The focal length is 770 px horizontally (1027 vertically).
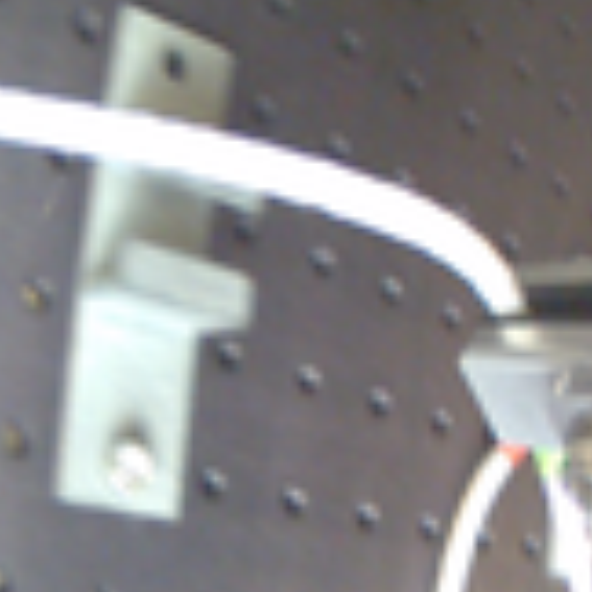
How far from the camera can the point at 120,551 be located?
0.574ft

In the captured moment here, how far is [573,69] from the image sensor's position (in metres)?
0.28

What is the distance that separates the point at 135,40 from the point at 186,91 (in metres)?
0.02

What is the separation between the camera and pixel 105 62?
18.0 centimetres

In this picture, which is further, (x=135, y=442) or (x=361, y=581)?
(x=361, y=581)

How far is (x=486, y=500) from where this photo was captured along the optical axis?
236 millimetres

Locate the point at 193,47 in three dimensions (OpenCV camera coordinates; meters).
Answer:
(-0.026, -0.047, 0.190)

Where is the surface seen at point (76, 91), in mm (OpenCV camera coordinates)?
(-52, -37, 176)

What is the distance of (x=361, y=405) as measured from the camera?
0.22 metres

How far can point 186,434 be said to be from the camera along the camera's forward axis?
0.19 meters

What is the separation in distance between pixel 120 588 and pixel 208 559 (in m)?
0.02

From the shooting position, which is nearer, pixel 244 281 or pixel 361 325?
pixel 244 281

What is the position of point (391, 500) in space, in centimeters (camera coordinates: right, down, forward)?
(2.8, 4.5, 22.0)

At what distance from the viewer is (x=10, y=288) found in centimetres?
16.5

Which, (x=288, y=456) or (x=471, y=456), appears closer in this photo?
(x=288, y=456)

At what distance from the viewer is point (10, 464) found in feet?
0.53

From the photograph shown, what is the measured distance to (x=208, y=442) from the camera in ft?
0.62

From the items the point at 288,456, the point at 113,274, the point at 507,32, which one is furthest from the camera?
the point at 507,32

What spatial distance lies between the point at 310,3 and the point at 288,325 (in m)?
0.07

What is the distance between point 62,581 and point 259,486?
0.06m

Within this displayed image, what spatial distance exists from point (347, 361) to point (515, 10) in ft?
0.41

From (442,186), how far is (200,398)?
9.7 cm

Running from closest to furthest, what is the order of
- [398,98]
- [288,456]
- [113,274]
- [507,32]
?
[113,274] → [288,456] → [398,98] → [507,32]
